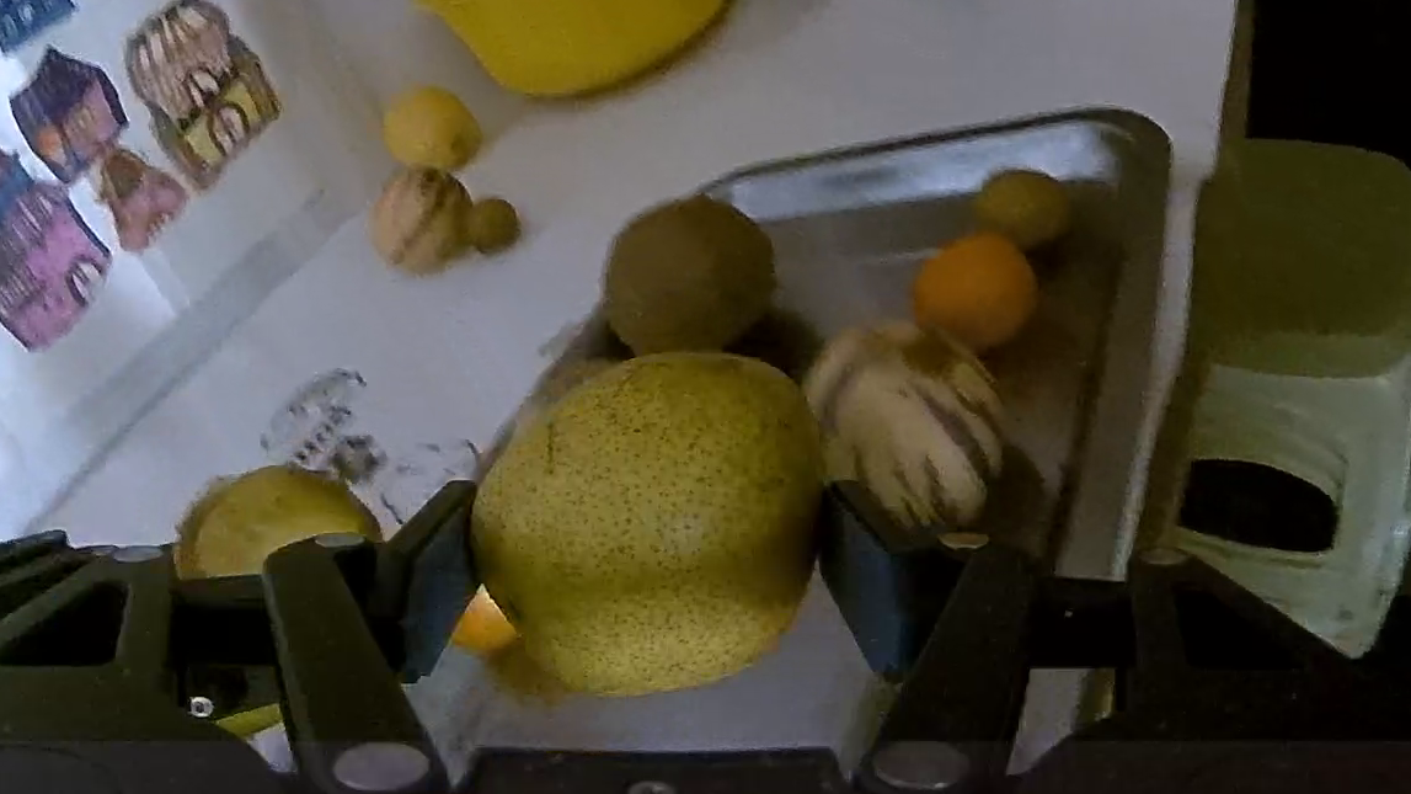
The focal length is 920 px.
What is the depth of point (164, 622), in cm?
6.7
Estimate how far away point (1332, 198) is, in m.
0.542
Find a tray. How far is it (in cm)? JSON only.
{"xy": [956, 148], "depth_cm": 30.9}
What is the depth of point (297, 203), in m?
0.536
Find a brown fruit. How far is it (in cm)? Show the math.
Position in the image: (693, 276)
Endpoints: (604, 279), (775, 269)
Size in pixels = √((775 − 604)² + (279 − 269)²) = 171 px
True size ≈ 5.6 cm
Distance = focal length × true size / size in pixels = 920 × 5.6 / 171 = 30.1 cm
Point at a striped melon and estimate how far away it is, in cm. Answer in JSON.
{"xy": [908, 424], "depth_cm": 18.8}
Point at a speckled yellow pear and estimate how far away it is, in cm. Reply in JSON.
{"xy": [643, 516], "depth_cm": 11.7}
